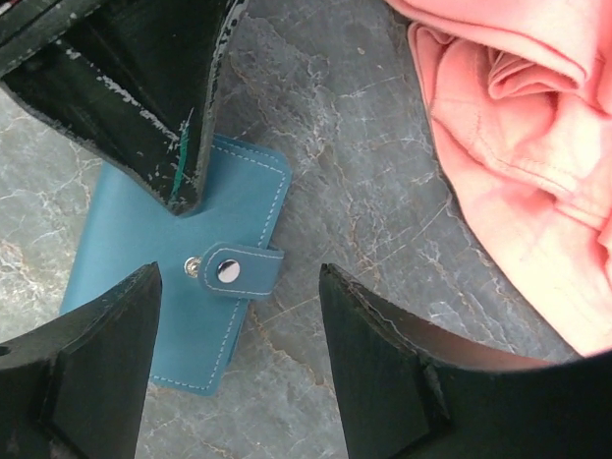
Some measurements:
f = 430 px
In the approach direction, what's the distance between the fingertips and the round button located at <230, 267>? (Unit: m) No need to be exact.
0.01 m
